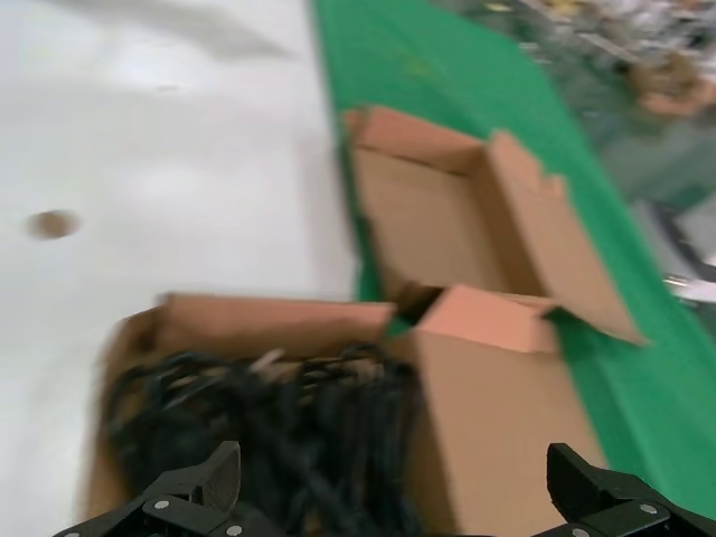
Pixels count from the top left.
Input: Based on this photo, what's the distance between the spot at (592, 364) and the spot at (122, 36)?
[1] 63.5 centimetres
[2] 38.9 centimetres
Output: 1
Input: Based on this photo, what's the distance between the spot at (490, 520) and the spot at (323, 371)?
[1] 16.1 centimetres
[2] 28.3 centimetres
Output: 1
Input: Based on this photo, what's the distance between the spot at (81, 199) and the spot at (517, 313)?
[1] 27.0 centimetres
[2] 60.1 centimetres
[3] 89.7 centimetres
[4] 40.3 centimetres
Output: 4
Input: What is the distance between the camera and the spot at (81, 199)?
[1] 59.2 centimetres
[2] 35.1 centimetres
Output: 2
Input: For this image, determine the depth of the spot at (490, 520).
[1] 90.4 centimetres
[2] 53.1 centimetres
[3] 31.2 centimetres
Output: 3
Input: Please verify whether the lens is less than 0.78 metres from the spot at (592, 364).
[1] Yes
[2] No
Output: 1
